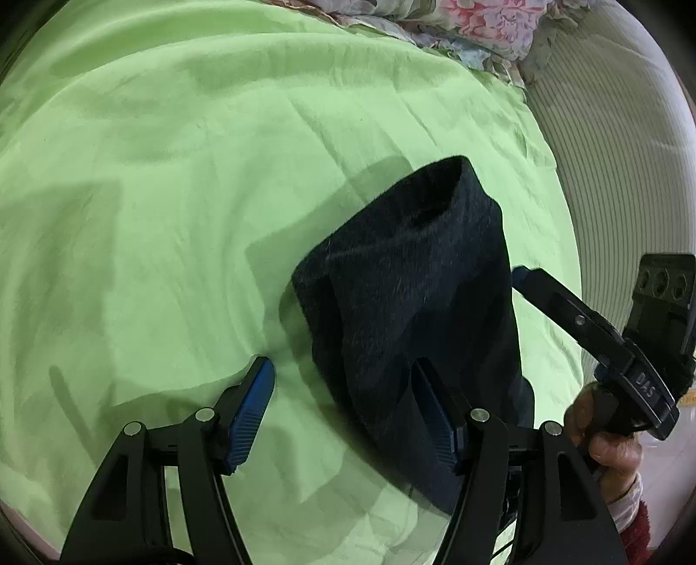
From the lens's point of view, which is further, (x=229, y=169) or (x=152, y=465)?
(x=229, y=169)

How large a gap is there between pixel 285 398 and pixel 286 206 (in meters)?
0.098

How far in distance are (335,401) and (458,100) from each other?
30.4 cm

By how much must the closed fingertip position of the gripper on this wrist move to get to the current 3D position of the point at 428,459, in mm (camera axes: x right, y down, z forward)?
(57, 77, 17)

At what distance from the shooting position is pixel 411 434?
0.139 meters

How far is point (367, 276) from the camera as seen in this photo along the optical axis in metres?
0.116

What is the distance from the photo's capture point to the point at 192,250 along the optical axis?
10.6 cm

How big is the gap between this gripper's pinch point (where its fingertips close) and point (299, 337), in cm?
2.5

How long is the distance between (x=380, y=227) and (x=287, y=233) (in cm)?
4.9

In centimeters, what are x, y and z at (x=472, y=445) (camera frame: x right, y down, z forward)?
(4.0, 4.7, 6.6)

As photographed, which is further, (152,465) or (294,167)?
(294,167)

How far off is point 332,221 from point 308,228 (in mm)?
16

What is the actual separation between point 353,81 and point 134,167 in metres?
0.149

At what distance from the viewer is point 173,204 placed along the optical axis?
0.327 feet

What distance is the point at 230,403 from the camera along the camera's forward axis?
8.4cm

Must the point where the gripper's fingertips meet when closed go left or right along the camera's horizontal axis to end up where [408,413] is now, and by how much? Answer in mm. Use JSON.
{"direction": "right", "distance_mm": 37}

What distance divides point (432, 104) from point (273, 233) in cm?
19.3

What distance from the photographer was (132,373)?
0.087 meters

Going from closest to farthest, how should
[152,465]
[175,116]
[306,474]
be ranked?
[152,465] → [175,116] → [306,474]

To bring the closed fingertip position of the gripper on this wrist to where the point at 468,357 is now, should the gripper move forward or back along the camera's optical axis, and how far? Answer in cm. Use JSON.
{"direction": "forward", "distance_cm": 4.1}

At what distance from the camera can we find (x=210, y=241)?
0.363 ft

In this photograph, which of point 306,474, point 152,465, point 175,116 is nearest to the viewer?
point 152,465

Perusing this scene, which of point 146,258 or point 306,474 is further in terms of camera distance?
point 306,474

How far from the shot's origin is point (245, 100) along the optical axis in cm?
11.2

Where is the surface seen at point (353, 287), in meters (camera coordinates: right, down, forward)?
(0.005, -0.002, 0.116)

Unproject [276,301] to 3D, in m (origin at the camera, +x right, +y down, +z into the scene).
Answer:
(-0.032, 0.005, 0.128)

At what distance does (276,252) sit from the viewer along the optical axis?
13.0 cm
